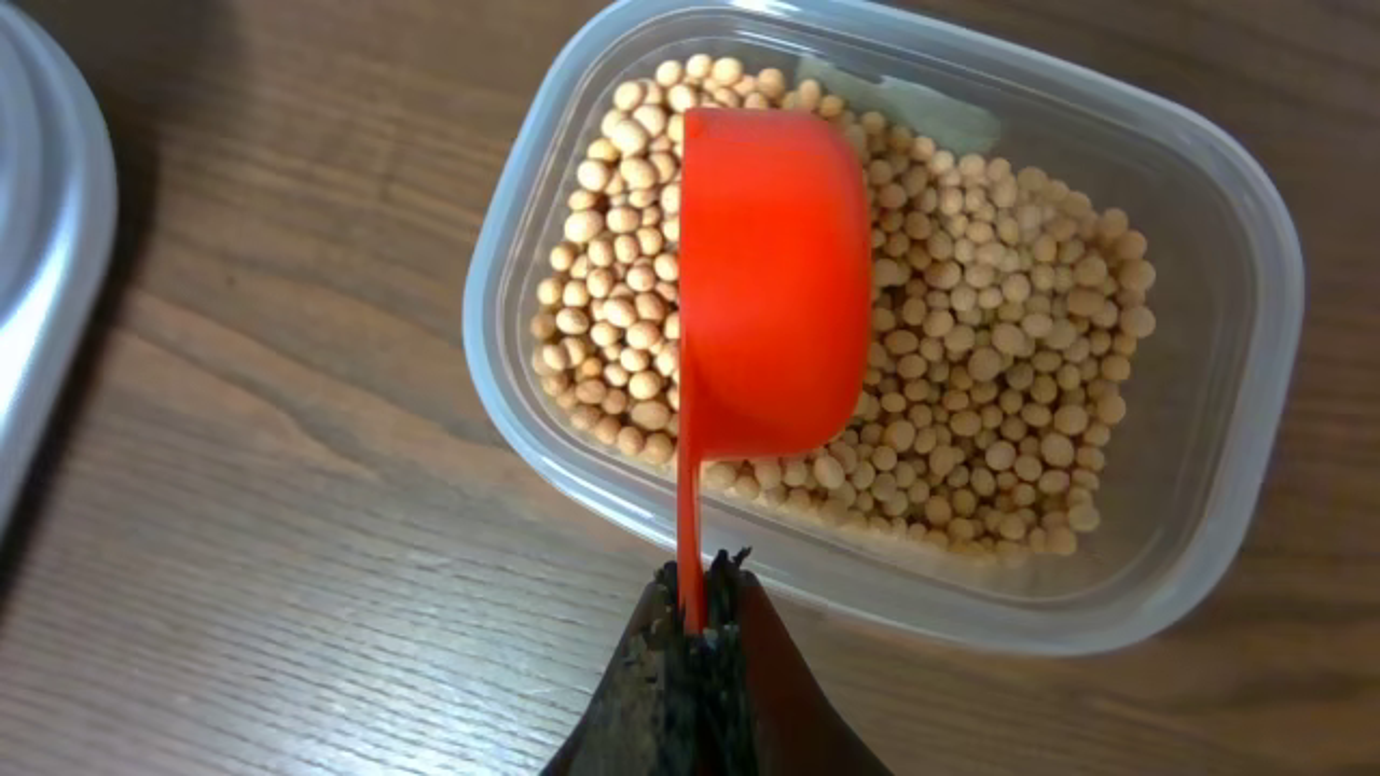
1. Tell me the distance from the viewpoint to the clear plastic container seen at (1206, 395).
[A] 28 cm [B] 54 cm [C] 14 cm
C
